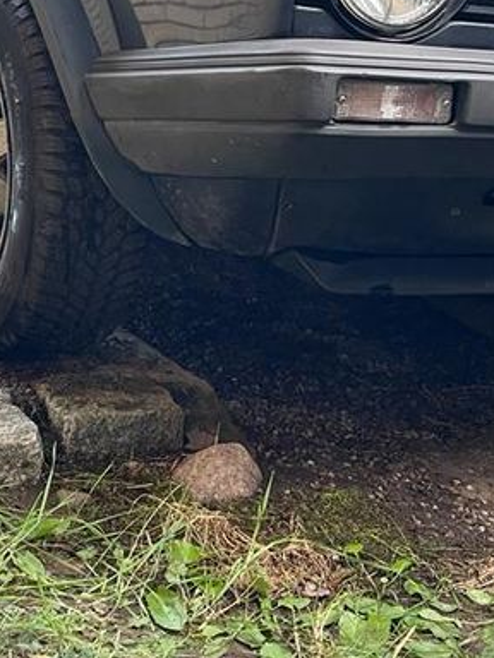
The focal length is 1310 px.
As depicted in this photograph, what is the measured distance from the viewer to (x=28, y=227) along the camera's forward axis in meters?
2.29

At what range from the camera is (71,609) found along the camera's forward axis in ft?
5.93

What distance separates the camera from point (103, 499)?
6.95 ft

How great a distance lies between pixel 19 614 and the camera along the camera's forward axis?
5.84ft

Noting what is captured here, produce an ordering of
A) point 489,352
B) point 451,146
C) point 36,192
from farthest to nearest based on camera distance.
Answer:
1. point 489,352
2. point 36,192
3. point 451,146

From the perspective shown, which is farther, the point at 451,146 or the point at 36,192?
the point at 36,192

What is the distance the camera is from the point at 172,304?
3.15 m

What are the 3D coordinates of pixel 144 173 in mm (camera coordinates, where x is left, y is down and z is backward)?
(167, -255, -2150)

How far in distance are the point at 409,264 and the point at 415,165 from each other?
0.34 meters

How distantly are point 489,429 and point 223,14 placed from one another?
1.10m

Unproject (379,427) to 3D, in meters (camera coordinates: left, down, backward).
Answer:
(-0.26, 0.19, -2.56)

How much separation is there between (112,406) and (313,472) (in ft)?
1.23

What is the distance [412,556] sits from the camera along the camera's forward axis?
2.05 m

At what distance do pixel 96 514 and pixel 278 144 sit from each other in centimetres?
66

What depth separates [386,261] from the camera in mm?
2203

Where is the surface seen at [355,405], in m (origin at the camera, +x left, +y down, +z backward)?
(-0.22, 0.15, -2.66)

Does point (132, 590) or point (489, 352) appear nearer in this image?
point (132, 590)

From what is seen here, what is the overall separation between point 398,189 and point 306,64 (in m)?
0.33

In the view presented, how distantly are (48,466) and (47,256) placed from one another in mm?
367

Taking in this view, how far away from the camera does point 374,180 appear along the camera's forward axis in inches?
78.0

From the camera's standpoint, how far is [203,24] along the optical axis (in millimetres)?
1938

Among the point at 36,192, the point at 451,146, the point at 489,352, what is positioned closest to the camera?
the point at 451,146
